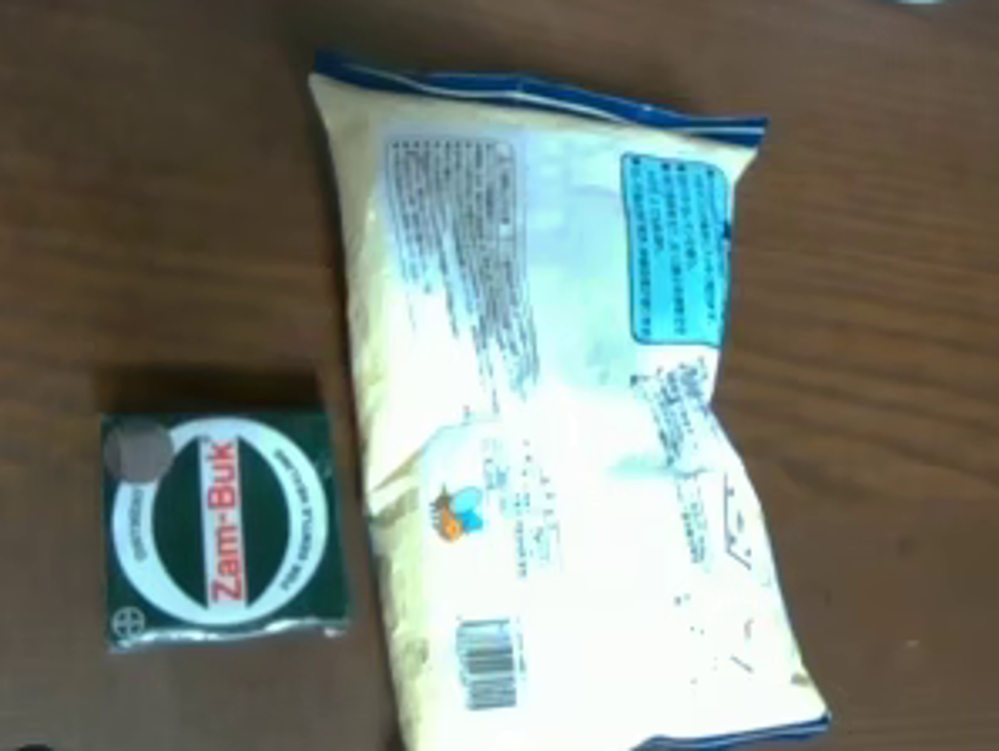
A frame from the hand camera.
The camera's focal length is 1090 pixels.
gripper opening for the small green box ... 6.0 centimetres
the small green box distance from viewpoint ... 29.5 centimetres
